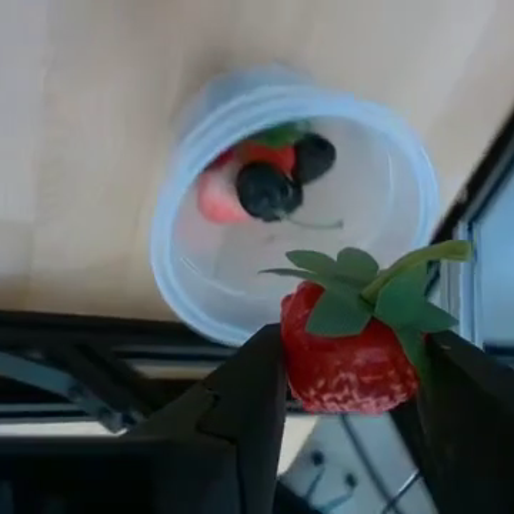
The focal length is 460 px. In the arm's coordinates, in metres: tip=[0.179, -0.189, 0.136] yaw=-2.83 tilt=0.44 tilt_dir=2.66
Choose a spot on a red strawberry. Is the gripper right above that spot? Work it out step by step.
Red strawberry: at (344, 363)
Going straight down, the gripper lands at: (338, 342)
Offset right in the image ≈ -0.005 m
Offset up in the image ≈ 0.011 m (measured in the arm's xy plane; from this camera angle, the point appears below the landing spot)
Image right, in the arm's axes = (cos(yaw), sin(yaw)) = (cos(-2.83), sin(-2.83)) = (-0.952, -0.307)
Image up, in the arm's axes = (-sin(yaw), cos(yaw)) = (0.307, -0.952)
Move = offset right · image right + offset up · image up = -0.005 · (-0.952, -0.307) + 0.011 · (0.307, -0.952) = (0.008, -0.009) m
New position = tip + move = (0.179, -0.189) + (0.008, -0.009) = (0.187, -0.198) m
Distance to move = √(0.008² + (-0.009)²) = 0.012 m
Lined up (within 0.02 m)? 0.012 < 0.02, so yes
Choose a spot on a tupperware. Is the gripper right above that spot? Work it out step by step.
Tupperware: at (366, 200)
Going straight down, the gripper lands at: (338, 342)
Offset right in the image ≈ 0.084 m
Offset up in the image ≈ -0.060 m (measured in the arm's xy plane; from this camera angle, the point appears above the landing spot)
Image right, in the arm's axes = (cos(yaw), sin(yaw)) = (cos(-2.83), sin(-2.83)) = (-0.952, -0.307)
Image up, in the arm's axes = (-sin(yaw), cos(yaw)) = (0.307, -0.952)
Move = offset right · image right + offset up · image up = 0.084 · (-0.952, -0.307) + (-0.060) · (0.307, -0.952) = (-0.098, 0.031) m
New position = tip + move = (0.179, -0.189) + (-0.098, 0.031) = (0.081, -0.158) m
Distance to move = √((-0.098)² + 0.031²) = 0.103 m
Lined up (within 0.02 m)? 0.103 ≥ 0.02, so no
